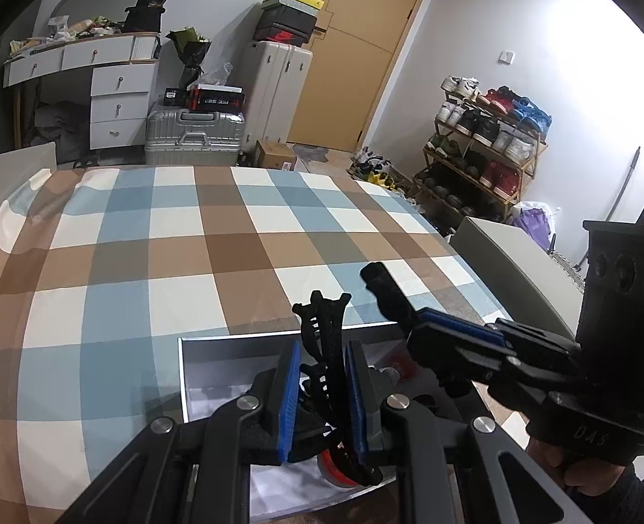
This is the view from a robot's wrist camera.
Now determine: point 284,292 or point 350,184, which is farther from the camera?
Answer: point 350,184
What's the camera's distance to point 203,54? No need to be exact.
Answer: 123 centimetres
Length of the straight line joining point 405,281 and point 367,99? No need to be exact.
Answer: 228 centimetres
Work out whether point 475,93 or point 367,99 is the more distant one.
Answer: point 367,99
Are the camera and point 405,281 separated by more than 80 centimetres? True or false?
Answer: false
Say whether point 165,395 is located less than 30 centimetres from the camera that shot this. True or false?
Answer: true
